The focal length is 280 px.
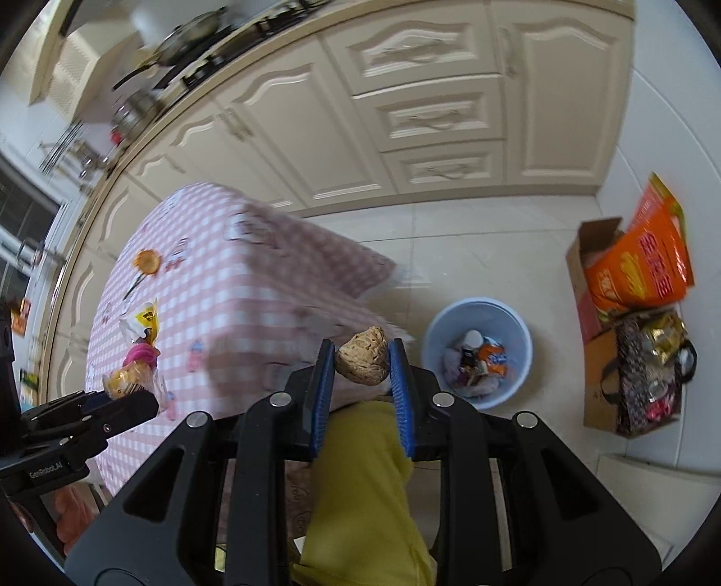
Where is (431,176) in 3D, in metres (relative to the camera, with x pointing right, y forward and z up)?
(0.240, 0.901, 0.352)

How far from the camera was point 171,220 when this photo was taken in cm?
35.9

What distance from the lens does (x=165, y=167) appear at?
938mm

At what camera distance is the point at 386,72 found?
0.561m

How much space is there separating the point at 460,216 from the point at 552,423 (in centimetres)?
78.2

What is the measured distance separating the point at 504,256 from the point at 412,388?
35.56 inches

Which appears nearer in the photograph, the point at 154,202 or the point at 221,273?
the point at 221,273

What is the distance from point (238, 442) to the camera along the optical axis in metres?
0.063

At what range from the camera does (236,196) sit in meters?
0.322

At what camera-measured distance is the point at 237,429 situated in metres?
0.067

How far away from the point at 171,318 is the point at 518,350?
26.42 inches

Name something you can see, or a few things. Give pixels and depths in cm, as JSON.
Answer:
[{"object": "pale blue bin", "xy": [479, 352], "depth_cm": 71.4}, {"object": "cardboard box", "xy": [577, 264], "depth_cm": 60.8}]

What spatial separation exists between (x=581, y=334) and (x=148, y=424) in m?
1.016

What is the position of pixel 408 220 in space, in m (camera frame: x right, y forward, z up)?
(0.181, 1.054, 0.222)

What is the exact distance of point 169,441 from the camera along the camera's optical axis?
52mm

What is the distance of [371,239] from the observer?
1084mm

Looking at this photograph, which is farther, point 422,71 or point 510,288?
point 510,288

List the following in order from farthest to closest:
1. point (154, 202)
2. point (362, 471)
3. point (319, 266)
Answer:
1. point (154, 202)
2. point (319, 266)
3. point (362, 471)
